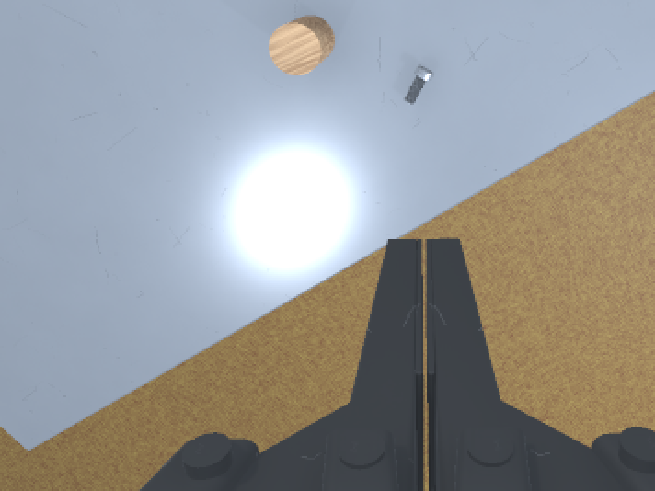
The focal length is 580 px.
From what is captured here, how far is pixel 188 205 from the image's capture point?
46.7cm

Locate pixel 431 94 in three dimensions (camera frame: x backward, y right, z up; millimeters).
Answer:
(-394, 73, 106)

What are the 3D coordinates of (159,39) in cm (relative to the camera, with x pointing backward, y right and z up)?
(-41.2, -11.3, 14.2)

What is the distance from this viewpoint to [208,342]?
1.718ft

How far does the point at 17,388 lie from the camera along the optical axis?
1.900 ft

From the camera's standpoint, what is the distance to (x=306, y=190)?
0.44 metres

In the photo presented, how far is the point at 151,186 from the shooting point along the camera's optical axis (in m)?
0.47

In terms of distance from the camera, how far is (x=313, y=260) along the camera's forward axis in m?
0.47

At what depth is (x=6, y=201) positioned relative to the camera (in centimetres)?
49.2

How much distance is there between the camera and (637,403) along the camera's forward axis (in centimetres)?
137.6
